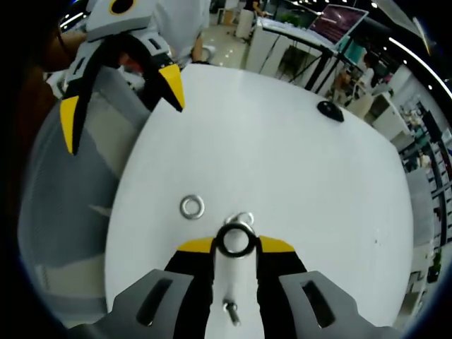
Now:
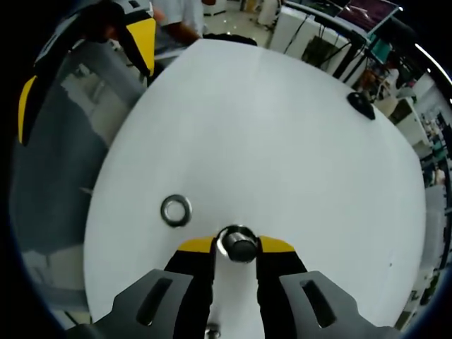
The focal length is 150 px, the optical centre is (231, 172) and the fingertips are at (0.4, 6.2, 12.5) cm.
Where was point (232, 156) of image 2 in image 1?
[229, 164]
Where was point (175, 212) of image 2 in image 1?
[192, 208]
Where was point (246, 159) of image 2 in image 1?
[240, 165]
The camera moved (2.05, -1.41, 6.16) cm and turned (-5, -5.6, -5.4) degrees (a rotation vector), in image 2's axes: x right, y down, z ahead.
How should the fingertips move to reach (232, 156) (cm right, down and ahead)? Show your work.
Match in image 1: (229, 164)
Lens distortion: small
With the camera's turn undone = (229, 164) rotated by (5, 5.6, 5.4) degrees = (245, 151)
Disparity in x = 245 - 232 = 13 px
Pixels from centre = 245 - 231 = 14 px
Depth = (focal length · move right - pixels from centre · move ahead) / disparity = (150 · 2.05 - 14 · 6.16) / 13 = (307.5 - 86.24) / 13 = 221.26 / 13 = 17.0 cm
Right of the camera = (x - centre x) · depth / focal length = (232 - 231) · 17.0 / 150 = 0.1 cm
Down from the camera = (y - centre y) · depth / focal length = (156 - 172) · 17.0 / 150 = -1.8 cm
Offset = (right, down, depth) - fingertips = (0.1, -1.8, 17.0) - (0.4, 6.2, 12.5) = (-0.3, -8.0, 4.5) cm
Between the fingers? no
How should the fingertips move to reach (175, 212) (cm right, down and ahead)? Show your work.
Match in image 1: (192, 208)
Lens distortion: small
With the camera's turn undone = (192, 208) rotated by (5, 5.6, 5.4) degrees = (205, 191)
Disparity in x = 205 - 175 = 30 px
Pixels from centre = 205 - 231 = -26 px
Depth = (focal length · move right - pixels from centre · move ahead) / disparity = (150 · 2.05 - (-26) · 6.16) / 30 = (307.5 - (-160.16)) / 30 = 467.66 / 30 = 15.6 cm
Right of the camera ≈ -6.4 cm
Down from the camera ≈ 4.5 cm
Offset = (right, down, depth) - fingertips = (-6.4, 4.5, 15.6) - (0.4, 6.2, 12.5) = (-6.8, -1.7, 3.1) cm
Between the fingers? no
